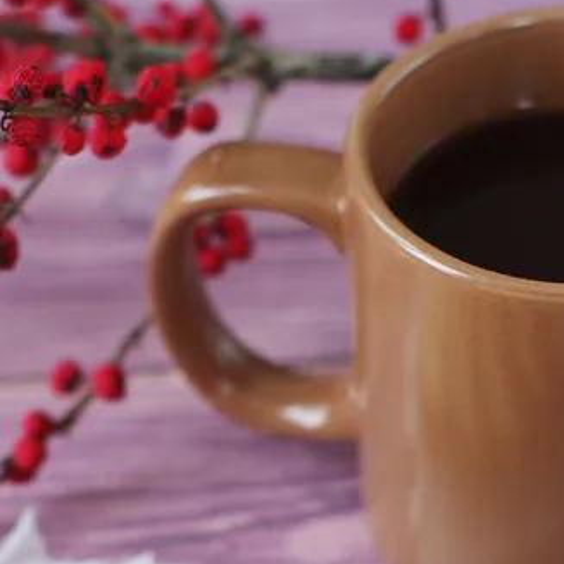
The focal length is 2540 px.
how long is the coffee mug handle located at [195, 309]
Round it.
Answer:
Somewhere around 0.06 m.
